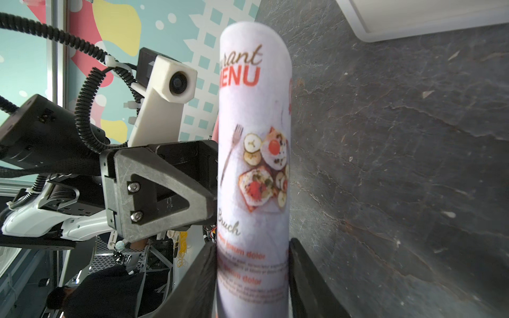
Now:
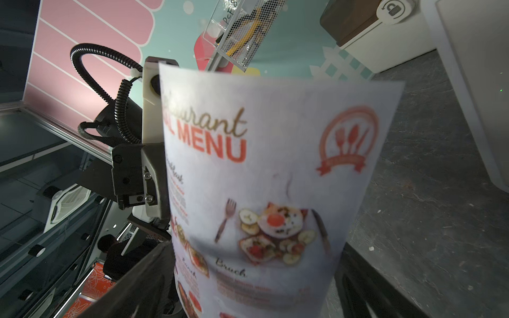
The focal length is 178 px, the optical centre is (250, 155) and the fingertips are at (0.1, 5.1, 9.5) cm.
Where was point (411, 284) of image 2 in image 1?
[309, 181]
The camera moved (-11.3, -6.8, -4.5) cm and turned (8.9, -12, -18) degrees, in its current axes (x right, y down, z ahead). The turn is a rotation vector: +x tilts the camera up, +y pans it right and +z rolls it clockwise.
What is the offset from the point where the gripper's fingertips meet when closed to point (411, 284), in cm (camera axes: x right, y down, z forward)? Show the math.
Match in image 1: (309, 181)
Lens distortion: small
Corrected for the turn = (309, 181) rotated by (-8.9, 12, 18) degrees = (340, 240)
Parallax in x = 340 - 411 = -71 px
Pixels from centre = 340 - 250 = 90 px
Depth = (focal length * move right - pixels from centre * move ahead) / parallax = (178 * (-11.3) - 90 * (-4.5)) / (-71) = (-2011.4 - (-405)) / (-71) = -1606.4 / (-71) = 22.6 cm
Right of the camera ≈ 20.5 cm
Down from the camera ≈ 15.4 cm
From the fingertips = (right, down, depth) - fingertips = (20.5, 15.4, 22.6) - (0.1, 5.1, 9.5) = (20.4, 10.3, 13.1) cm
Between the fingers? no
